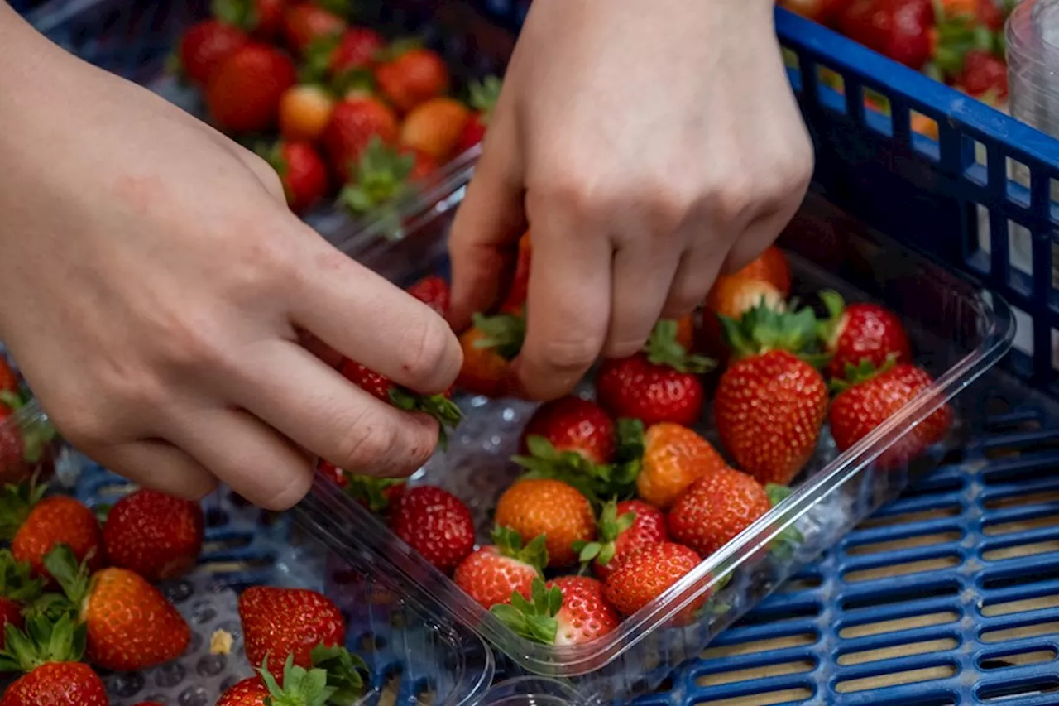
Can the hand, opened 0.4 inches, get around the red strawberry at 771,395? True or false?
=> False
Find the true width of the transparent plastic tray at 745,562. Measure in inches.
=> 4.8
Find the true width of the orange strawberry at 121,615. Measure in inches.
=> 0.9
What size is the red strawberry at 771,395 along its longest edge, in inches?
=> 1.6
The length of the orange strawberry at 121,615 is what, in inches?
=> 1.5
